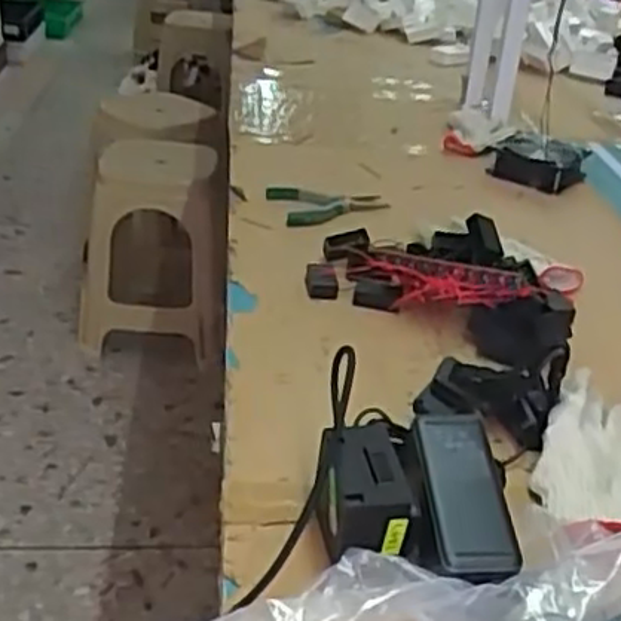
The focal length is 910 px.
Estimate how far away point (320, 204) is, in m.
1.127
